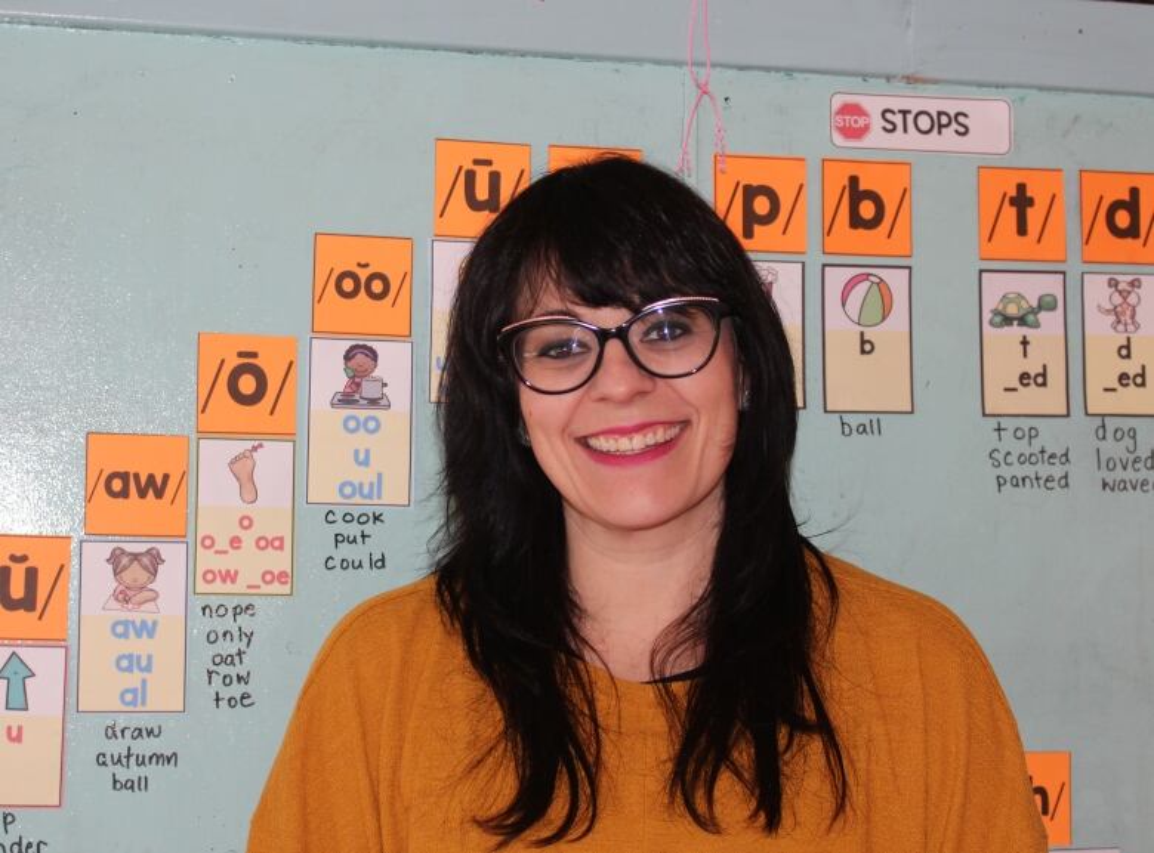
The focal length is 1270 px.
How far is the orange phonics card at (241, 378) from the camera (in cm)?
131.9
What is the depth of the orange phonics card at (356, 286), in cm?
134.6
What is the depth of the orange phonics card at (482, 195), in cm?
137.4
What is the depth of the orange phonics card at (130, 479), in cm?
129.4
